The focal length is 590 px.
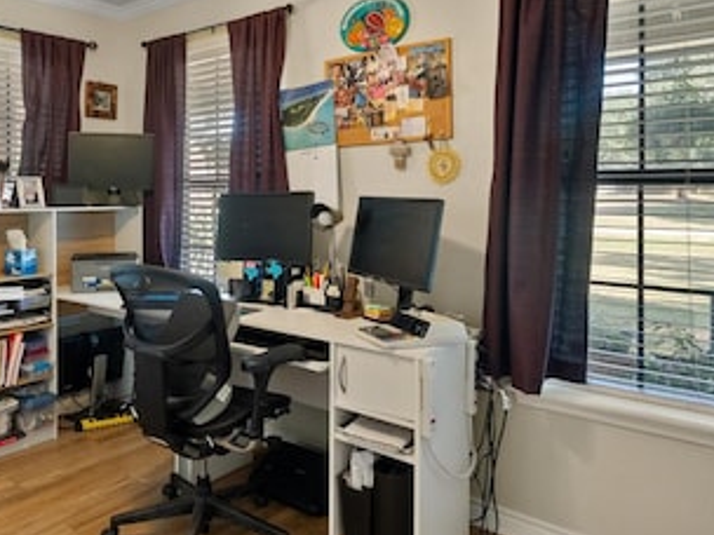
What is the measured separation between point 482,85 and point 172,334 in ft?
5.29

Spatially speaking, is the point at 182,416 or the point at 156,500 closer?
the point at 182,416

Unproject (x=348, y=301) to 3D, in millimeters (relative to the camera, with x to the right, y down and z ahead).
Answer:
(-67, 136, 2579)

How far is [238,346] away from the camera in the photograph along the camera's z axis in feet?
8.13

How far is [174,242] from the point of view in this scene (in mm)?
3465

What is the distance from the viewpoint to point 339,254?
297 centimetres

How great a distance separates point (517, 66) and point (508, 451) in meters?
1.51

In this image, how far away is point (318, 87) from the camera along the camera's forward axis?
9.54 ft

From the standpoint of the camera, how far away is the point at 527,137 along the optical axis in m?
2.38

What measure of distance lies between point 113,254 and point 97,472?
1.28 meters

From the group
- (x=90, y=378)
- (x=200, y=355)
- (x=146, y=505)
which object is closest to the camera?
(x=200, y=355)

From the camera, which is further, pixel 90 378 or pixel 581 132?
pixel 90 378

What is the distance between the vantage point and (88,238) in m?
3.53

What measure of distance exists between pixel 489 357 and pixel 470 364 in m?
0.15

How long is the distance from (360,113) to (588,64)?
95 centimetres

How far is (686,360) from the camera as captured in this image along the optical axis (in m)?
2.40

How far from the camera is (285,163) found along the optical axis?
9.93 feet

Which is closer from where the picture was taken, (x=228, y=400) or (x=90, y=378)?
(x=228, y=400)

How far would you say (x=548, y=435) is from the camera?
8.35 feet

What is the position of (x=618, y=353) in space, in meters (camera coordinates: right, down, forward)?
(0.92, 0.30, 2.49)

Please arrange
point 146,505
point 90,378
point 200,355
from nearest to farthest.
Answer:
point 200,355 → point 146,505 → point 90,378

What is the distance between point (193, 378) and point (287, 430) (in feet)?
3.79

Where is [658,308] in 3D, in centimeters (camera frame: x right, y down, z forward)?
(103, 13, 243)
